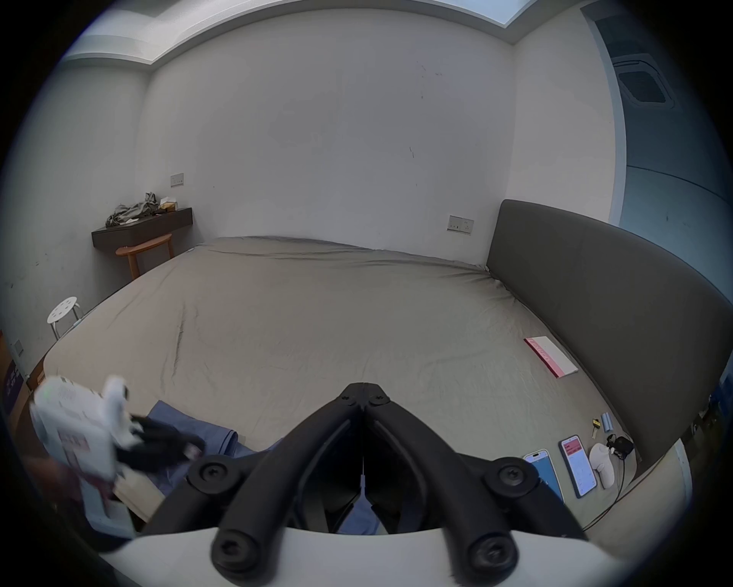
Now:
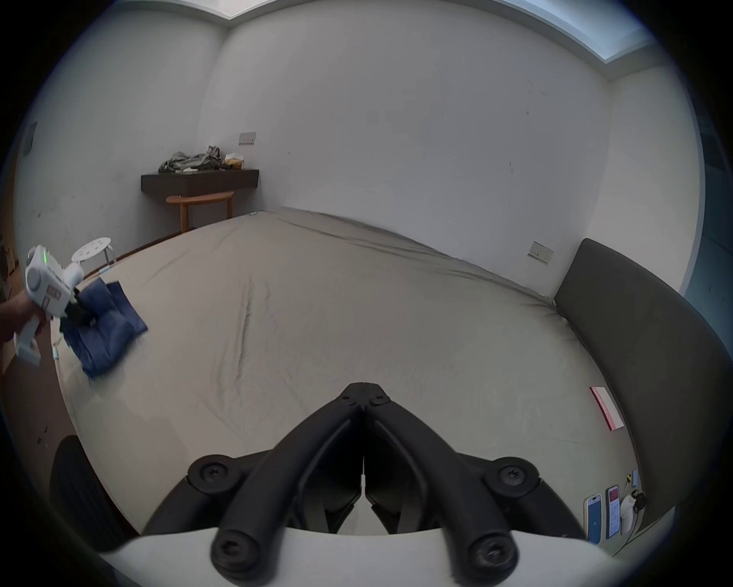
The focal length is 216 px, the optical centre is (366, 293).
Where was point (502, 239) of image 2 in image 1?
[417, 221]
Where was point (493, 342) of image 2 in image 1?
[395, 316]
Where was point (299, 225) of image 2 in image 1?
[228, 252]
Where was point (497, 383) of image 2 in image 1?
[391, 351]
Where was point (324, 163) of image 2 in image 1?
[244, 190]
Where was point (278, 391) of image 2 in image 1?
[198, 378]
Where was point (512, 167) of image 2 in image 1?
[413, 152]
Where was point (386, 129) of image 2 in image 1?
[291, 147]
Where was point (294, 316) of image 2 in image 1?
[214, 326]
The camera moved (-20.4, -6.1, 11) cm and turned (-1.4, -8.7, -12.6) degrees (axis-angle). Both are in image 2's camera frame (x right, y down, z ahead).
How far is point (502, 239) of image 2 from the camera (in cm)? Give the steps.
Same point in image 1: (417, 221)
Lens distortion: too large to triangulate
Depth by eye ≈ 111.3 cm
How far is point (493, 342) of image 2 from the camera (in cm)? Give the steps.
Same point in image 1: (395, 316)
Lens distortion: too large to triangulate
Depth by eye ≈ 58.2 cm
